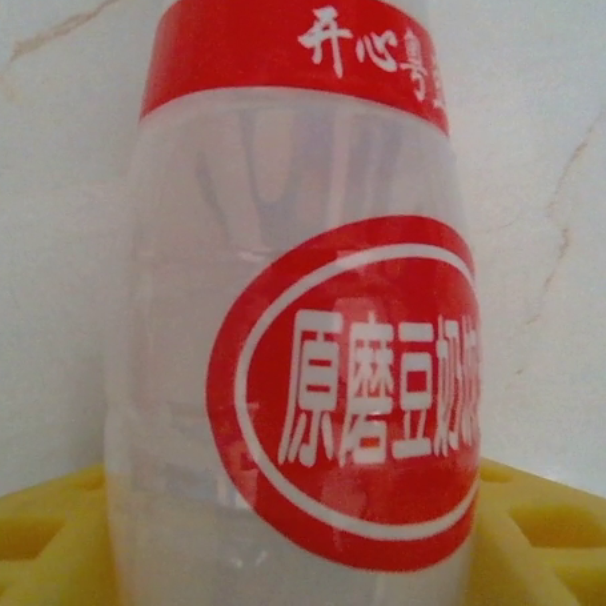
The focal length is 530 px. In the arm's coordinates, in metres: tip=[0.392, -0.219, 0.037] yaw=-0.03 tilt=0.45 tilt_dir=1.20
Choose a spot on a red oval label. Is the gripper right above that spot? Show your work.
Red oval label: pixel (305, 313)
Where the gripper would land: (287, 480)
Error right in the image ≈ -0.003 m
Error up in the image ≈ 0.032 m
Image right, in the arm's axes = (cos(yaw), sin(yaw)) = (cos(-0.03), sin(-0.03)) = (1.000, -0.030)
Image up, in the arm's axes = (-sin(yaw), cos(yaw)) = (0.030, 1.000)
Move = error right * image right + error up * image up = -0.003 * (1.000, -0.030) + 0.032 * (0.030, 1.000) = (-0.002, 0.032) m
Target = tip + move = (0.392, -0.219) + (-0.002, 0.032) = (0.390, -0.187) m
Distance to move = sqrt((-0.002)^2 + 0.032^2) = 0.032 m
Lined up (within 0.02 m)? 0.032 >= 0.02, so no
